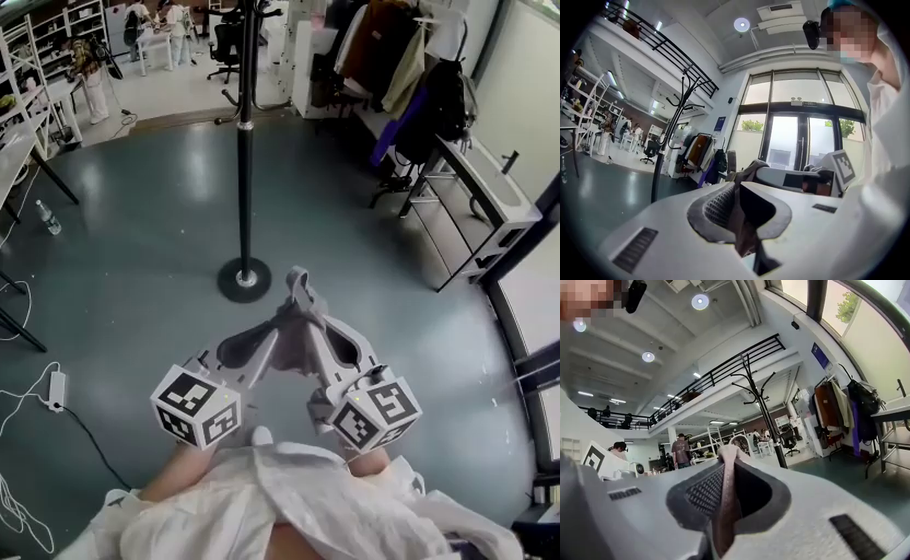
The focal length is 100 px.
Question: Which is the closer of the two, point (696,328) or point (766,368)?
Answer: I'd say point (766,368).

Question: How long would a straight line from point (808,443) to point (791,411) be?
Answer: Around 2.15 metres, point to point.

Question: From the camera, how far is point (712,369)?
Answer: It's roughly 3.44 metres from the lens.

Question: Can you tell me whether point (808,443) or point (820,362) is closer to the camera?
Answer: Going with point (820,362).

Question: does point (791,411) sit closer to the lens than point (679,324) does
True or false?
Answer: false

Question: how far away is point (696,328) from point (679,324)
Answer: 0.74 metres

